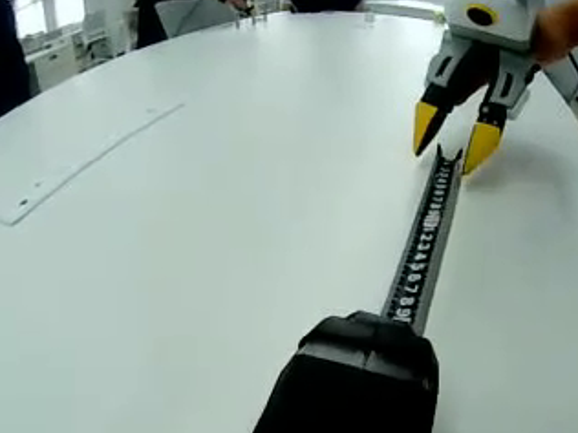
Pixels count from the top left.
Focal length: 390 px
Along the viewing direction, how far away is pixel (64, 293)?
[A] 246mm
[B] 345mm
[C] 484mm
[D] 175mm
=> A
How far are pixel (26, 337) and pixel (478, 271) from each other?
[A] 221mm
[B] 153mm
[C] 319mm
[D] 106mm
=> C
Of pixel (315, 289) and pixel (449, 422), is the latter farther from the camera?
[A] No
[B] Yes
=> A
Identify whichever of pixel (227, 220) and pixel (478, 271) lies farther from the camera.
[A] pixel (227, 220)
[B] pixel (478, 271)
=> A
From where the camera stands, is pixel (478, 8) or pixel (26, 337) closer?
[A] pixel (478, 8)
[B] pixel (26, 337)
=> B
